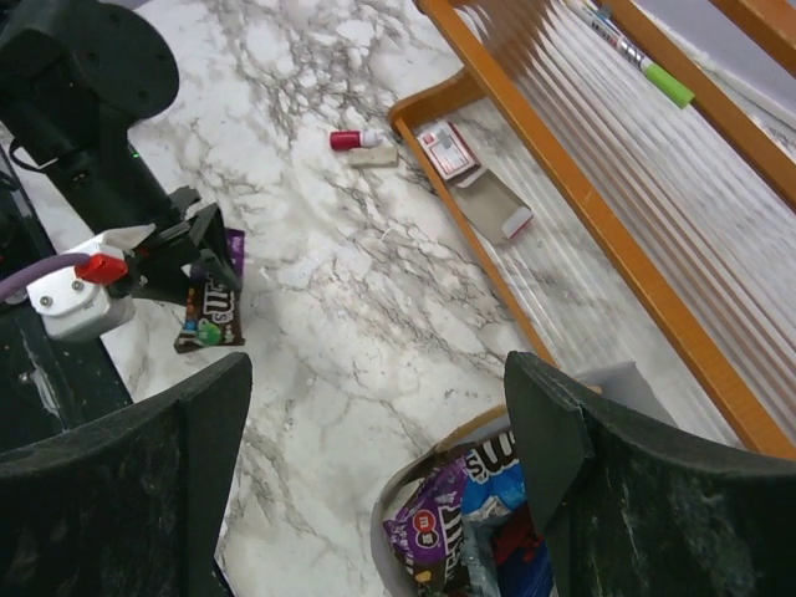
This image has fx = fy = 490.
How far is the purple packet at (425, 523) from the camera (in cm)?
25.1
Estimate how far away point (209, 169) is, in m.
0.572
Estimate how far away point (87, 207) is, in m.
0.316
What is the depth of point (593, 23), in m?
0.383
